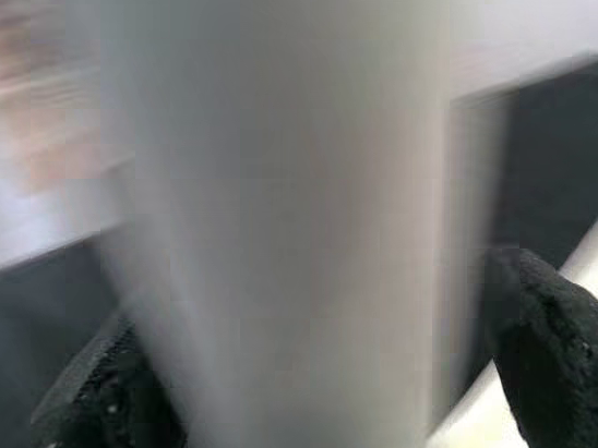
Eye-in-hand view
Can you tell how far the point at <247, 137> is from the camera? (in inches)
Approximately 2.0 inches
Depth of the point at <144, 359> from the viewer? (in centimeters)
Approximately 6.7 centimeters
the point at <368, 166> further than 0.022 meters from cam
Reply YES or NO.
YES
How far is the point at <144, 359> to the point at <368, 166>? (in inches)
Approximately 1.7 inches
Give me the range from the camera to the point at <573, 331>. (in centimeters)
Approximately 6.4 centimeters
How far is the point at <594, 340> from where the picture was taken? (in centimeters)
Approximately 6.2 centimeters
